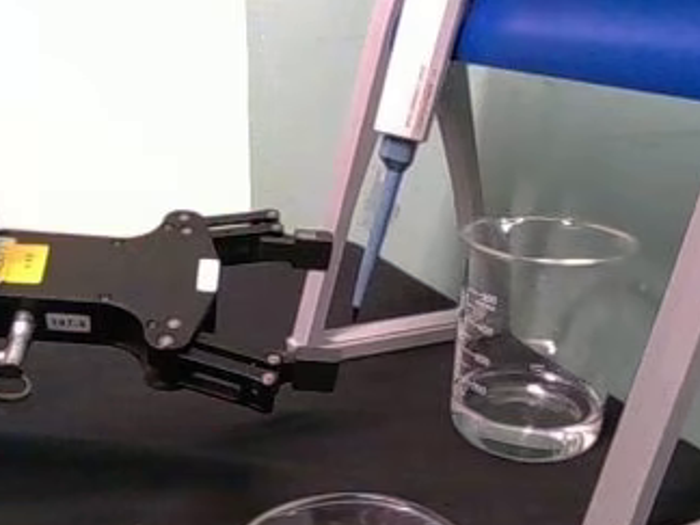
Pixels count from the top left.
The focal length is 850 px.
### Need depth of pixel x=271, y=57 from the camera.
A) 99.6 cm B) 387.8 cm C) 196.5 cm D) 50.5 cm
A

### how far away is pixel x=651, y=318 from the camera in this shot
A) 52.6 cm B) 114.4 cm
A

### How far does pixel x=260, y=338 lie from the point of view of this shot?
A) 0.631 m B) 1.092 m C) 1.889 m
A

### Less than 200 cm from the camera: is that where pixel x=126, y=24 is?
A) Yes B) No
A

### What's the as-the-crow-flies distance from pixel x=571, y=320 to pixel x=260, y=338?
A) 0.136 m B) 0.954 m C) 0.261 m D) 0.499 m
C

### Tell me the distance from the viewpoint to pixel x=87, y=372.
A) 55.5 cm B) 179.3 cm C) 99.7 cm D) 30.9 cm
A

